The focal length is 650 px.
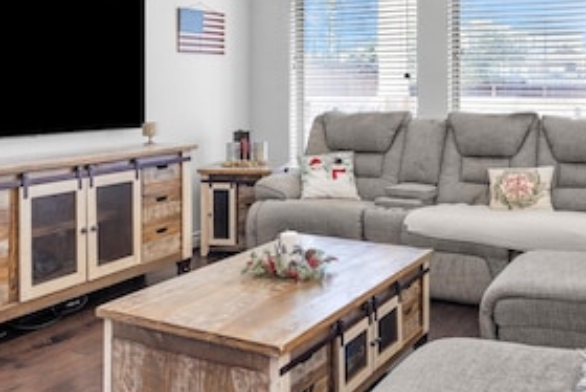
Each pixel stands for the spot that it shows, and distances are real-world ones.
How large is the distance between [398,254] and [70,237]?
1.69 meters

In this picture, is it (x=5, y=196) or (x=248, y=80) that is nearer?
(x=5, y=196)

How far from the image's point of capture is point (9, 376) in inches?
114

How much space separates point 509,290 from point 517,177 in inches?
54.0

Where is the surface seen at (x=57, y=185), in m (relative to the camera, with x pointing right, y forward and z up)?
(-1.12, 3.33, 0.07)

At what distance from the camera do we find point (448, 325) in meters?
3.17

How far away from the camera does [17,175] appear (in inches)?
124

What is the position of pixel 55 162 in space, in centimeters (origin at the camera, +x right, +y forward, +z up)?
(-113, 330, 18)

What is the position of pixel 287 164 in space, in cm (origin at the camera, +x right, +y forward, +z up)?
(-3, 516, 26)

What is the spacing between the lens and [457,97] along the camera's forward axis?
4417 mm

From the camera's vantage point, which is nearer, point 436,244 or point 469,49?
point 436,244

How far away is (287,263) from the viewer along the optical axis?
242 cm

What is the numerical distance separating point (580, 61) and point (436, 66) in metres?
0.98

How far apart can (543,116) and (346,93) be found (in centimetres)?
155

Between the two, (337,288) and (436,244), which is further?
(436,244)

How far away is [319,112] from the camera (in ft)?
16.4

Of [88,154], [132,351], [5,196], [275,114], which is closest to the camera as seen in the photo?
[132,351]

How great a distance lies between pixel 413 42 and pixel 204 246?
6.63 ft

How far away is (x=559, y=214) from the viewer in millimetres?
3379

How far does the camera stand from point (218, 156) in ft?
16.5

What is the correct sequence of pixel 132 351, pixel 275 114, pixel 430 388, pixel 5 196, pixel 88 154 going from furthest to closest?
pixel 275 114
pixel 88 154
pixel 5 196
pixel 132 351
pixel 430 388

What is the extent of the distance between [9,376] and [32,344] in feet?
1.08

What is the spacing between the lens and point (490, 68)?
426cm
